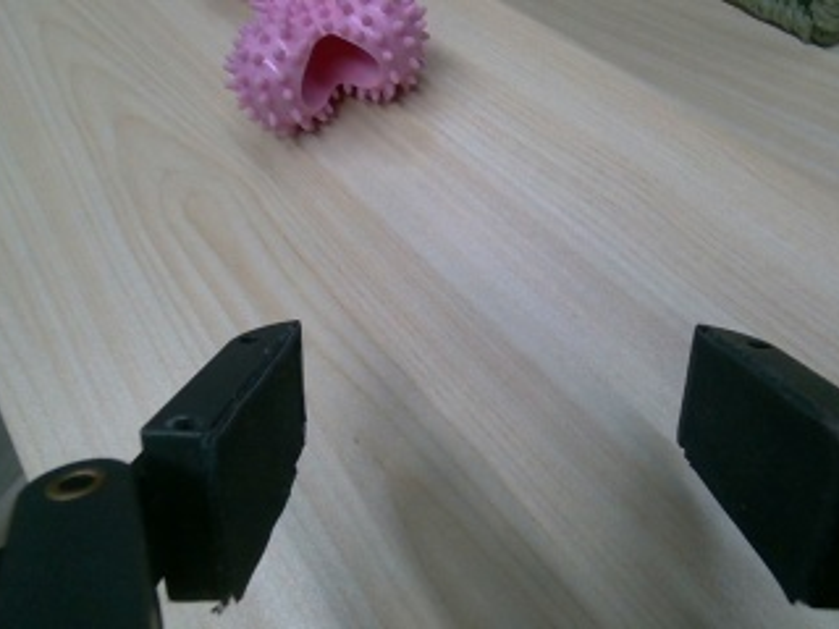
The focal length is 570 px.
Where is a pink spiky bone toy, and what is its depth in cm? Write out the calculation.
Position in the image: (321, 48)
Edge pixels: (226, 68), (420, 68)
Apparent size = 420 - 226 = 194 px
True size: about 5.4 cm
Distance from the camera = focal length * true size / apparent size = 570 * 5.4 / 194 = 15.9 cm
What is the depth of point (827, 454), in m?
0.063
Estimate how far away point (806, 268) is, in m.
0.127
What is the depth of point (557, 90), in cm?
16.6
